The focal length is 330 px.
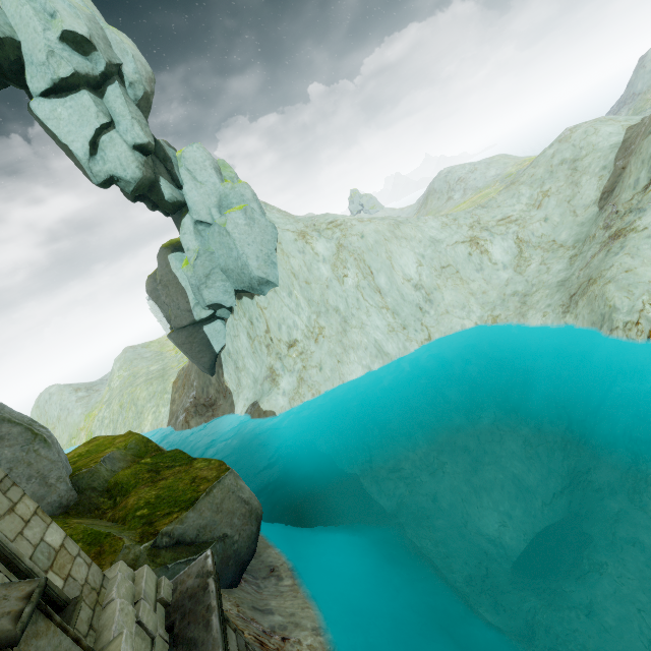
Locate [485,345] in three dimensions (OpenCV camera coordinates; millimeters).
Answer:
(9982, 1236, 20281)

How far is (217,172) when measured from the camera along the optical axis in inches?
959

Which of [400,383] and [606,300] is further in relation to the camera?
[400,383]

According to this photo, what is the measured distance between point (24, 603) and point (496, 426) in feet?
65.9

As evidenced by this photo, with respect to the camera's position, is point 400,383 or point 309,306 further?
point 309,306

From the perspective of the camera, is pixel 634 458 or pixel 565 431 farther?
pixel 565 431

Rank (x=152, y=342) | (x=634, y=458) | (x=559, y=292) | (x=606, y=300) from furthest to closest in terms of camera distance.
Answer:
(x=152, y=342) > (x=559, y=292) > (x=606, y=300) > (x=634, y=458)

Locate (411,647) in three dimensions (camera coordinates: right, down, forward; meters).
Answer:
(2.60, 9.74, 9.85)

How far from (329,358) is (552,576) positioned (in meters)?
15.6

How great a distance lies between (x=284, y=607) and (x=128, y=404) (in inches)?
1479

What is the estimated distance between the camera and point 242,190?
24.3m

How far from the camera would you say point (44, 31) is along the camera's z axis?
16406 millimetres

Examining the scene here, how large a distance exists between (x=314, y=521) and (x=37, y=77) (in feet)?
94.5

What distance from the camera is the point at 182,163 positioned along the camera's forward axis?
2312 centimetres

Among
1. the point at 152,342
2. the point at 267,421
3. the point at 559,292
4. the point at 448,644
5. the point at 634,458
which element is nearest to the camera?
the point at 448,644

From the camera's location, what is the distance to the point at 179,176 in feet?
74.9

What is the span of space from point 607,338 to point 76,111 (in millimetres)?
29133

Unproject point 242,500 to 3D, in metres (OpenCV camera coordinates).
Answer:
(-2.69, 5.70, 10.57)

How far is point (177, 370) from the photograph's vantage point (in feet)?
128

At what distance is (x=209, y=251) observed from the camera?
79.2 ft

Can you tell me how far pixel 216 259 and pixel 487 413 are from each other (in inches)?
832

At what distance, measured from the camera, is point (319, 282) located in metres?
24.2

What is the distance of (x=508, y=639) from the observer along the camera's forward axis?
34.3 feet
